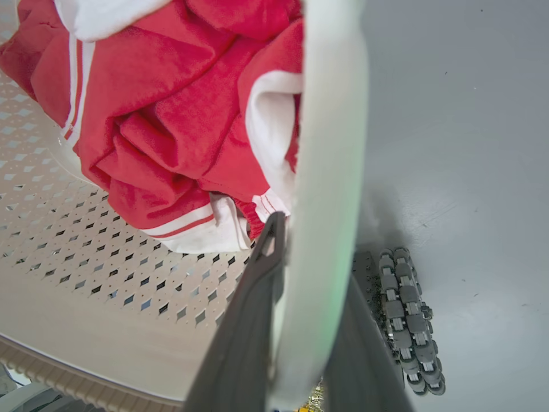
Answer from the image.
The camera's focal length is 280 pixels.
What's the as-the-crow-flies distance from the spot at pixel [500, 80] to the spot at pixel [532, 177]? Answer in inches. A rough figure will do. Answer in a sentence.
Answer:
The real-world distance between the spot at pixel [500, 80] and the spot at pixel [532, 177] is approximately 5 in.
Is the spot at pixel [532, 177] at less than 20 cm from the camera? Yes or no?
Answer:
No
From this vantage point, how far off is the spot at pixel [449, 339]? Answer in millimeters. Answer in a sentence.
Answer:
The spot at pixel [449, 339] has a depth from the camera of 476 mm.
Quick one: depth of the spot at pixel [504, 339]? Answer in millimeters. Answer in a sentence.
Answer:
Looking through the camera, the spot at pixel [504, 339] is about 444 mm away.
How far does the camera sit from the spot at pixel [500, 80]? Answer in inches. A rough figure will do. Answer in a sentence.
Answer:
Measured from the camera, the spot at pixel [500, 80] is 12 in away.
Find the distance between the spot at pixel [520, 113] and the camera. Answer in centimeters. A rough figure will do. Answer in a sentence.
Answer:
The spot at pixel [520, 113] sits 31 cm from the camera.
